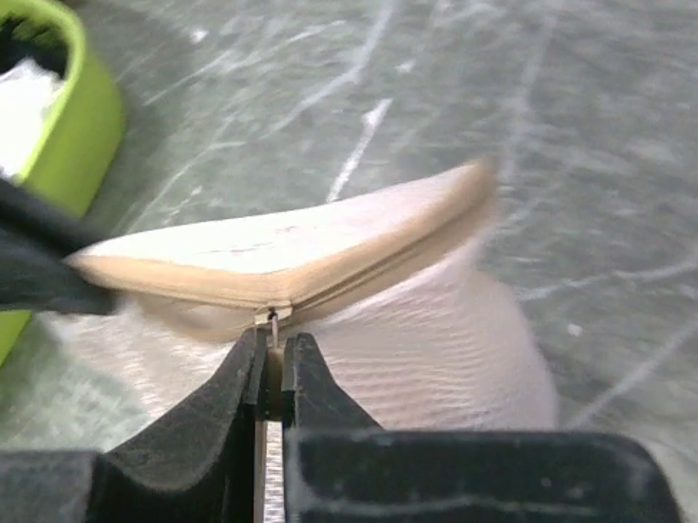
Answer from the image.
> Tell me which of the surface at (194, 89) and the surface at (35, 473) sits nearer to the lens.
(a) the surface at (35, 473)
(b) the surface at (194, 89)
a
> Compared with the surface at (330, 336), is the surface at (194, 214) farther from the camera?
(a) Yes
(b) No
a
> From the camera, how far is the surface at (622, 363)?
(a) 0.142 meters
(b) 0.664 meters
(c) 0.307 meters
c
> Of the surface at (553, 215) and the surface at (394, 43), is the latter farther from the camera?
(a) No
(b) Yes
b
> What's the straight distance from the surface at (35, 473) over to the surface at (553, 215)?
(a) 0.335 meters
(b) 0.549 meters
a
